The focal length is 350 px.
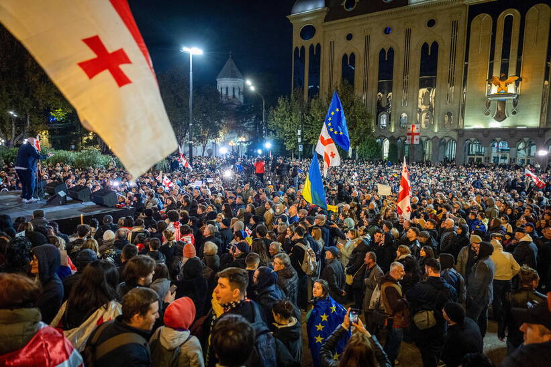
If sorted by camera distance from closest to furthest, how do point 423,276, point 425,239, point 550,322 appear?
point 550,322
point 423,276
point 425,239

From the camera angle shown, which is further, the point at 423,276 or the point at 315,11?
the point at 315,11

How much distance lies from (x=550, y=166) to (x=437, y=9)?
22.4 m

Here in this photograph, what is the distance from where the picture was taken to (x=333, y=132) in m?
10.8

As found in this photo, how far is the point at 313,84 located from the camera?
5028 centimetres

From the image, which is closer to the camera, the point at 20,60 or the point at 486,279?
the point at 486,279

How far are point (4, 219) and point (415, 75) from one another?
46095 millimetres

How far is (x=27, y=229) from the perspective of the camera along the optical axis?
5973 millimetres

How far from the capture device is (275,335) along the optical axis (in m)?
3.33

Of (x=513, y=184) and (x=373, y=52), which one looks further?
(x=373, y=52)

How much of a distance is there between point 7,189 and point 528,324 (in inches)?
704

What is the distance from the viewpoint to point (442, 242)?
729 centimetres

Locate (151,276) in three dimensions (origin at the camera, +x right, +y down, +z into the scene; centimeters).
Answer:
(-125, 94, 357)

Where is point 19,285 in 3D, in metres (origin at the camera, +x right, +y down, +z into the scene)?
(-1.64, 0.65, 2.27)

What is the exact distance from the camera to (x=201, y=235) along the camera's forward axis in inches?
307

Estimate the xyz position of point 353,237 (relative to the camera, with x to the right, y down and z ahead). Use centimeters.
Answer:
(154, 106, 701)

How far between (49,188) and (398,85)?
42.3 m

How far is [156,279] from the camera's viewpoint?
413cm

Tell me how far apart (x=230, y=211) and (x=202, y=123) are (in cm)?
3899

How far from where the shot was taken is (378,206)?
41.2 feet

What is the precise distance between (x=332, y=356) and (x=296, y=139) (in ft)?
131

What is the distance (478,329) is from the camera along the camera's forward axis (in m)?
3.66

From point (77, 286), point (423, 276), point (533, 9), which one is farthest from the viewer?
point (533, 9)
